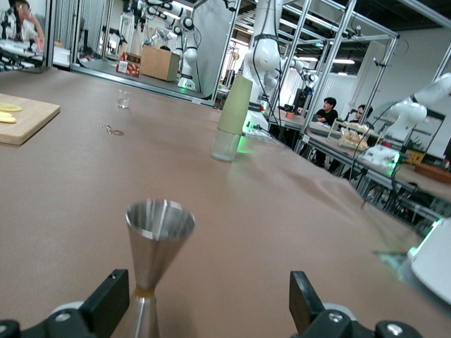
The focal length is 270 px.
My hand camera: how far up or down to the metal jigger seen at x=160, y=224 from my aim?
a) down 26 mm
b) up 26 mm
b)

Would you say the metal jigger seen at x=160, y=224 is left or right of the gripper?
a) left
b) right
a)

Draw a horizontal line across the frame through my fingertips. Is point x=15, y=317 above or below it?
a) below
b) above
a)

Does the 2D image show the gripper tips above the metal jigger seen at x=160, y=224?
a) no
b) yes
a)

